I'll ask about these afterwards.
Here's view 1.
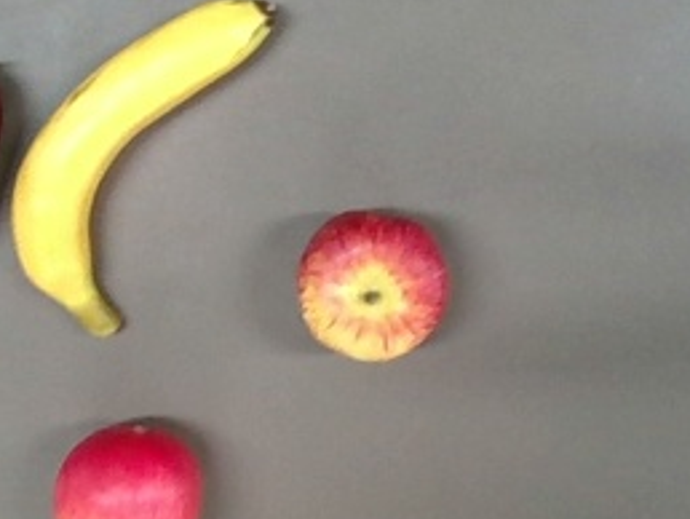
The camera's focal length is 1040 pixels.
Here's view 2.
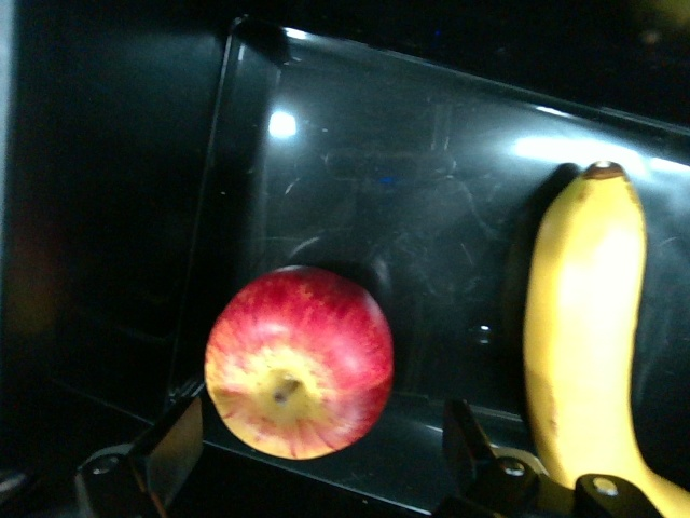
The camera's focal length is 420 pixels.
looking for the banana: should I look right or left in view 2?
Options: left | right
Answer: right
